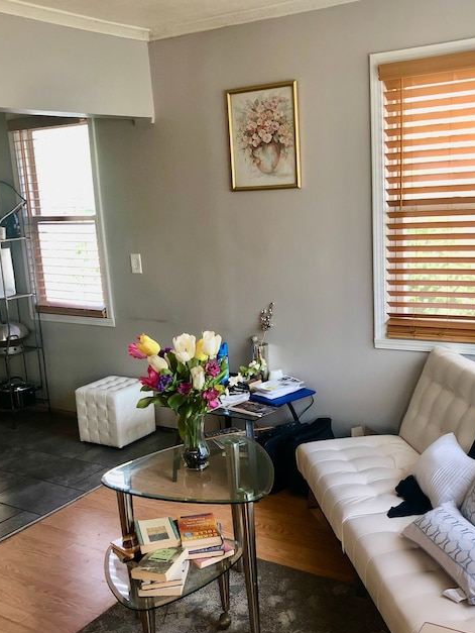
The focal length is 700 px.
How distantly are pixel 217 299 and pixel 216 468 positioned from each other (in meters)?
1.67

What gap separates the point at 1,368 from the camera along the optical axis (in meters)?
5.57

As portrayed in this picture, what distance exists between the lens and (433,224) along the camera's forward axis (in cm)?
353

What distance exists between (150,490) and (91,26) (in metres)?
2.57

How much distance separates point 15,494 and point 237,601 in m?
1.66

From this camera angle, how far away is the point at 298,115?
3817mm

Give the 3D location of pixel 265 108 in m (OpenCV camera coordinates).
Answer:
(0.15, -1.13, 3.92)

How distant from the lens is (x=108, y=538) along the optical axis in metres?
3.34

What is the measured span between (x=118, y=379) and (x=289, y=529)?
73.4 inches

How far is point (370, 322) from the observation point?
3.80 metres

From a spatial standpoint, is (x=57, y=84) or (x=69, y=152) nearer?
(x=57, y=84)

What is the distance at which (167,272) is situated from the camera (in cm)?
448

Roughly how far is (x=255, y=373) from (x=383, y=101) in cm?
158

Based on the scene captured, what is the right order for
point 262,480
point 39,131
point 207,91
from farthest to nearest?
point 39,131
point 207,91
point 262,480

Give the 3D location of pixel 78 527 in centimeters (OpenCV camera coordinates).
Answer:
(-80, 105, 347)

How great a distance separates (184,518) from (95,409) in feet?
6.52

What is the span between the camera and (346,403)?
3940 mm

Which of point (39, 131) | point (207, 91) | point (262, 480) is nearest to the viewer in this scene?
point (262, 480)

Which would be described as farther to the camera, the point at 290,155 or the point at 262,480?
the point at 290,155

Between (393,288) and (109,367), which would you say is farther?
(109,367)

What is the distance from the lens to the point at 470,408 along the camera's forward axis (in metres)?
2.97

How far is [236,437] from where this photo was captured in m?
3.16

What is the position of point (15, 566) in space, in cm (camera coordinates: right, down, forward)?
(-100, 113, 312)
